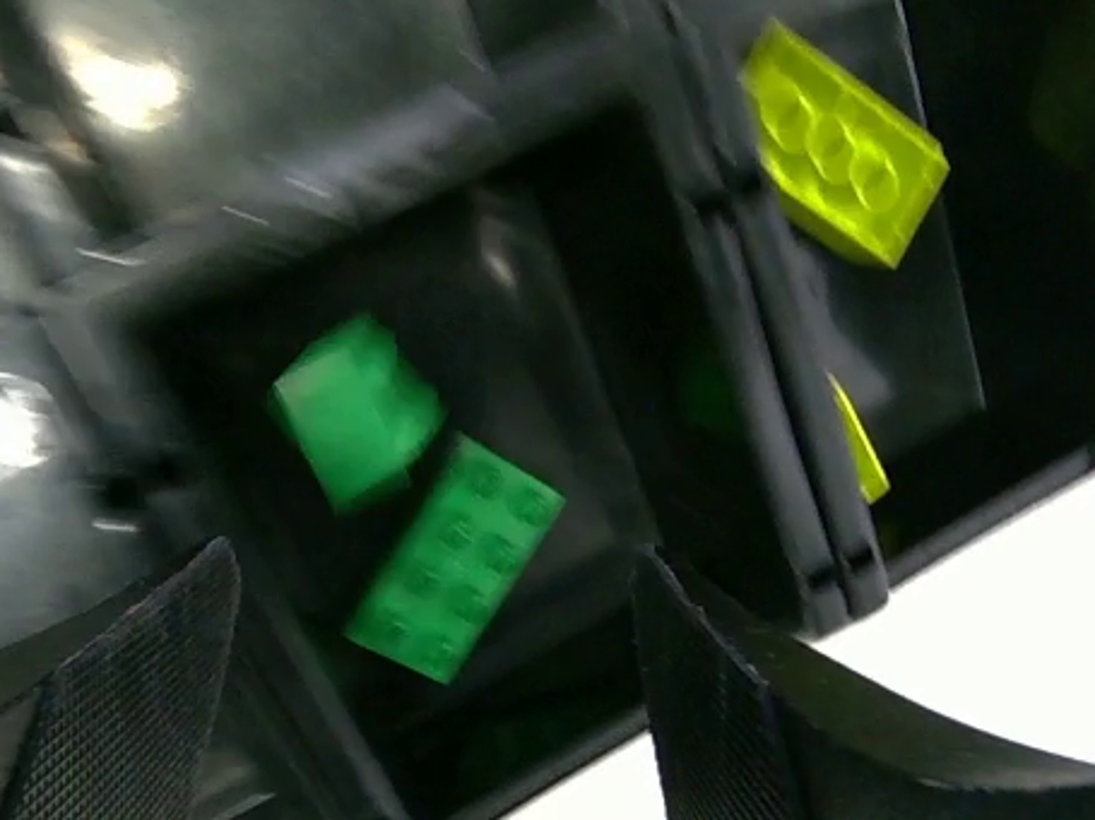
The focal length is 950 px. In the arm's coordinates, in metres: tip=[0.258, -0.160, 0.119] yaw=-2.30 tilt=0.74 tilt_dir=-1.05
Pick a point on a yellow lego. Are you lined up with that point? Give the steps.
Yellow lego: pixel (860, 174)
Going straight down, the gripper lands at: (356, 464)
Gap right in the picture: about 0.135 m
Gap up in the picture: about 0.071 m
Picture right, in the arm's axes = (cos(yaw), sin(yaw)) = (cos(-2.30), sin(-2.30)) = (-0.666, -0.746)
Picture up, in the arm's axes = (-sin(yaw), cos(yaw)) = (0.746, -0.666)
Move = gap right * picture right + gap up * picture up = 0.135 * (-0.666, -0.746) + 0.071 * (0.746, -0.666) = (-0.037, -0.148) m
Goal = tip + move = (0.258, -0.160) + (-0.037, -0.148) = (0.221, -0.308) m
Length of the move = sqrt((-0.037)^2 + (-0.148)^2) = 0.153 m
Lined up (within 0.02 m)? 0.153 >= 0.02, so no
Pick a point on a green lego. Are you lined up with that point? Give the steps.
Green lego: pixel (475, 537)
Going straight down, the gripper lands at: (356, 464)
Gap right in the picture: about 0.035 m
Gap up in the picture: about -0.027 m
Picture right, in the arm's axes = (cos(yaw), sin(yaw)) = (cos(-2.30), sin(-2.30)) = (-0.666, -0.746)
Picture up, in the arm's axes = (-sin(yaw), cos(yaw)) = (0.746, -0.666)
Move = gap right * picture right + gap up * picture up = 0.035 * (-0.666, -0.746) + (-0.027) * (0.746, -0.666) = (-0.043, -0.008) m
Goal = tip + move = (0.258, -0.160) + (-0.043, -0.008) = (0.215, -0.168) m
Length of the move = sqrt((-0.043)^2 + (-0.008)^2) = 0.044 m
Lined up (within 0.02 m)? 0.044 >= 0.02, so no
